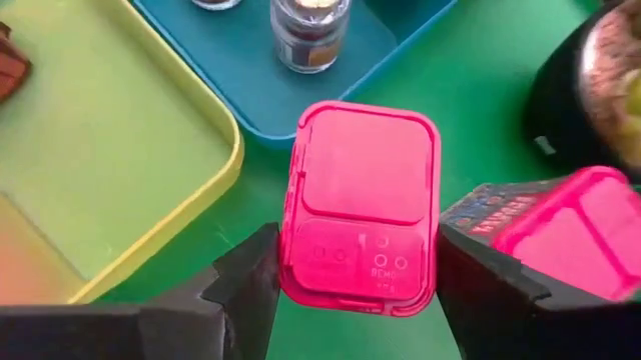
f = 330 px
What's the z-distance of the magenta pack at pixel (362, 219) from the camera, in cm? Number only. 9.3
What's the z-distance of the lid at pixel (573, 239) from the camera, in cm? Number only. 11.8
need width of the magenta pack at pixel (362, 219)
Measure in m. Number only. 0.044
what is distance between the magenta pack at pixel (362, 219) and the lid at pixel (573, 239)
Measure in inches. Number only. 3.3
